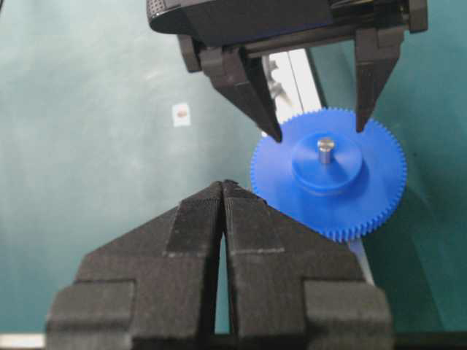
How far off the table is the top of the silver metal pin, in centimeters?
~8.2 centimetres
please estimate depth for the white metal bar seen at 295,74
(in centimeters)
~47.4 centimetres
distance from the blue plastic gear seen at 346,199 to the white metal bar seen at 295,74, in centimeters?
~17.0 centimetres
